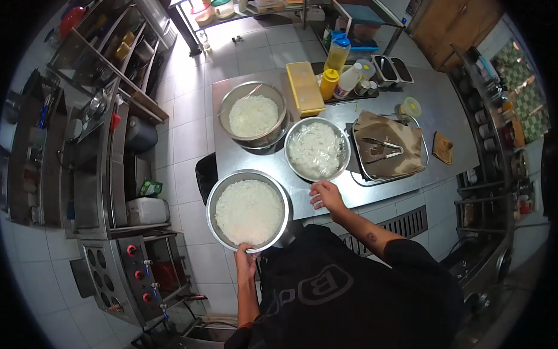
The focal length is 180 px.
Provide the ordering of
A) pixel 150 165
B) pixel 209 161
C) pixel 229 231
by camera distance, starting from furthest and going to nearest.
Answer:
pixel 150 165 → pixel 209 161 → pixel 229 231

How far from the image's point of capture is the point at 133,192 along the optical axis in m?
1.241

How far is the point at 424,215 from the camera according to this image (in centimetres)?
140.3

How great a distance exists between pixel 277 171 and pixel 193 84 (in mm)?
1695

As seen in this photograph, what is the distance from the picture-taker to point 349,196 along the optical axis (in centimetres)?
76.9

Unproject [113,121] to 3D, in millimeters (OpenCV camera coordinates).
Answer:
(-1196, -385, 875)

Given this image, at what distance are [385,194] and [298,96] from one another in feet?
1.840

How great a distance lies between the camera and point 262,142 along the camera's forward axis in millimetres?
724

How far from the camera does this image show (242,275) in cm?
49.0

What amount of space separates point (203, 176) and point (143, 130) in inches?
42.68

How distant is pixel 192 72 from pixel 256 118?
1.762m

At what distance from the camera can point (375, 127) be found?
0.696 metres

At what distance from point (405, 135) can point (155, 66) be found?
2.654 m

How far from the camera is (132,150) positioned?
1.332 metres

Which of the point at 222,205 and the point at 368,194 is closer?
the point at 222,205

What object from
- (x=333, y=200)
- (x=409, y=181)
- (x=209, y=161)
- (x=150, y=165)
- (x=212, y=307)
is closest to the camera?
(x=333, y=200)

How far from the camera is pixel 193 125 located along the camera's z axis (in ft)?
5.451

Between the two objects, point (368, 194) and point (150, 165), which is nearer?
point (368, 194)

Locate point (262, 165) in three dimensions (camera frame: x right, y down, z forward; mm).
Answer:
(-66, -36, 724)

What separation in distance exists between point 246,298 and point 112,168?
124.1 centimetres

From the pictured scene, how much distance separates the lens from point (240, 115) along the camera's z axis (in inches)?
25.40

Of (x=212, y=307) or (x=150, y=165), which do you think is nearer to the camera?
(x=212, y=307)

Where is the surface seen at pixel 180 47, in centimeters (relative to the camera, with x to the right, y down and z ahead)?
(-144.1, -186.2, 190.7)
